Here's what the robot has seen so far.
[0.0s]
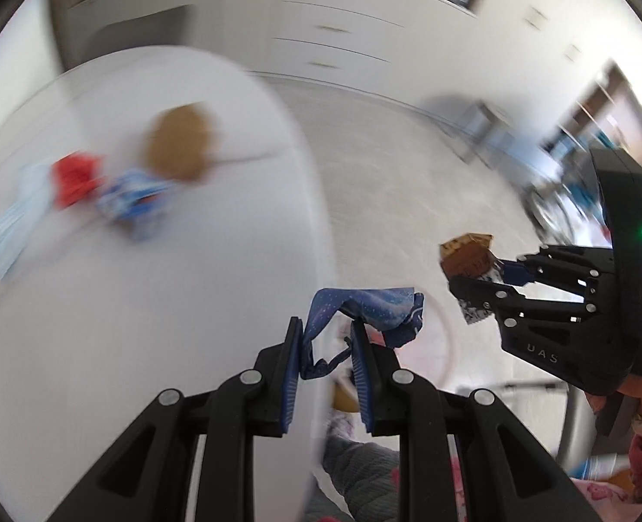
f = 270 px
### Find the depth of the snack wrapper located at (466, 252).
approx. 6.7 in

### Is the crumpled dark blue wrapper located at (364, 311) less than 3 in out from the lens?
no

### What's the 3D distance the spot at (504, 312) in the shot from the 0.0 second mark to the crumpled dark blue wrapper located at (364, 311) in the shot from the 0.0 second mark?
approx. 3.7 in

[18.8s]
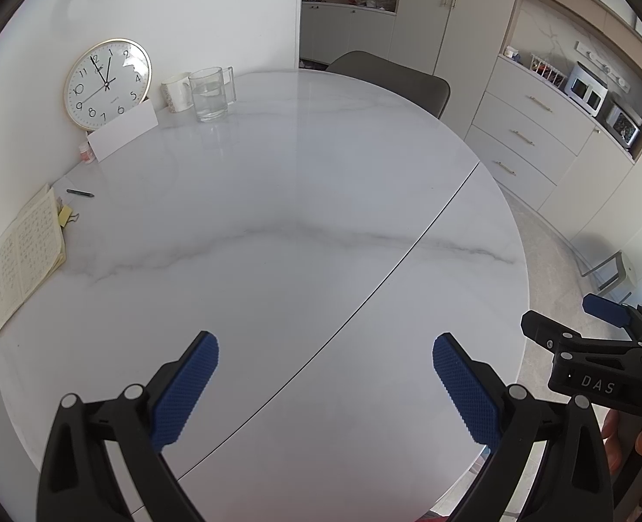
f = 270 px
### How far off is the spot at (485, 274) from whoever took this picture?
approx. 13.9 in

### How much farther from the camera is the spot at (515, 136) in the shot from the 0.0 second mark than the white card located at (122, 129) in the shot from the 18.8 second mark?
46.5 in

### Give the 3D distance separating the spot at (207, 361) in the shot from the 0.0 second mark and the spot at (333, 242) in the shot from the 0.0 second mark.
approx. 37.6 in

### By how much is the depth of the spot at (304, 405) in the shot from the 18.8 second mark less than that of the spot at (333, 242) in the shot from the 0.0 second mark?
34.3 in

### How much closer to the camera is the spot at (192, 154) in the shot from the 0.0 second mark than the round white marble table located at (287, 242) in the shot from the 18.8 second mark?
5.1 in

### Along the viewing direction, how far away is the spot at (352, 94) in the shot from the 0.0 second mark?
approx. 66.0 in

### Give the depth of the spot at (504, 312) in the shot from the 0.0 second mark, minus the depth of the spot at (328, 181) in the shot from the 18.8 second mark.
-12.0 in

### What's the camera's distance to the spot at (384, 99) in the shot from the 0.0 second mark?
approx. 67.0 in

